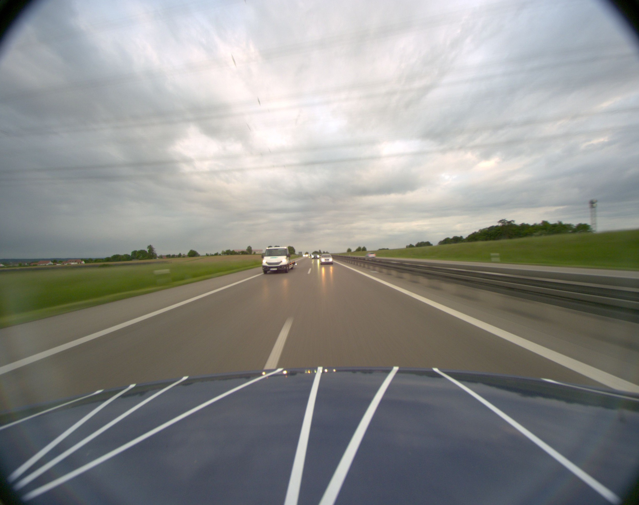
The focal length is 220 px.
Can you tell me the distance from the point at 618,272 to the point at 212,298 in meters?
23.6

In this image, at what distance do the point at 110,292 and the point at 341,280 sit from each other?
11531 mm

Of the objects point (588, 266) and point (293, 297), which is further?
point (588, 266)

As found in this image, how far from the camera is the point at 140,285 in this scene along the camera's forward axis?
497 inches

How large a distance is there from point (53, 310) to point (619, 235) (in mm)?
42759

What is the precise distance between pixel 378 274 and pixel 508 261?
19.7 metres

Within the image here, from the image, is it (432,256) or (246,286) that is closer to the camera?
(246,286)

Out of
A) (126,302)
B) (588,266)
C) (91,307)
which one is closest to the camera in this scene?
(91,307)

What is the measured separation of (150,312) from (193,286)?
6.18 metres

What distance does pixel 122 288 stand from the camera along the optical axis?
1131 centimetres

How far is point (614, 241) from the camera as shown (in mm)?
21419

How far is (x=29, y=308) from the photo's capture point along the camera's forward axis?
7.56 meters

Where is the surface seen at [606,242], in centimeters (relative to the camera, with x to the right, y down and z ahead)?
(2702, -120, 2121)

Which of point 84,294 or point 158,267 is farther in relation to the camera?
point 158,267

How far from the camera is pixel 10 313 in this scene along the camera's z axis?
715 cm

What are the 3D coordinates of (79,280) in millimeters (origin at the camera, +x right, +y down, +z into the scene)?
(-12379, 1320, 11523)

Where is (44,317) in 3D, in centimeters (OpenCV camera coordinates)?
(-812, 184, 660)

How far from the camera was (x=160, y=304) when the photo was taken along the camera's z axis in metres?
8.18

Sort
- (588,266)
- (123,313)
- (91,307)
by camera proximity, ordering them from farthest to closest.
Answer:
(588,266) > (91,307) > (123,313)

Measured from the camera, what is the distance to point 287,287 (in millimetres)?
11072

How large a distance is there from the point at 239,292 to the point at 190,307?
2772mm

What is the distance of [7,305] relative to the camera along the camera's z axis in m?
7.31

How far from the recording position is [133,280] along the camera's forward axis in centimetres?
1302
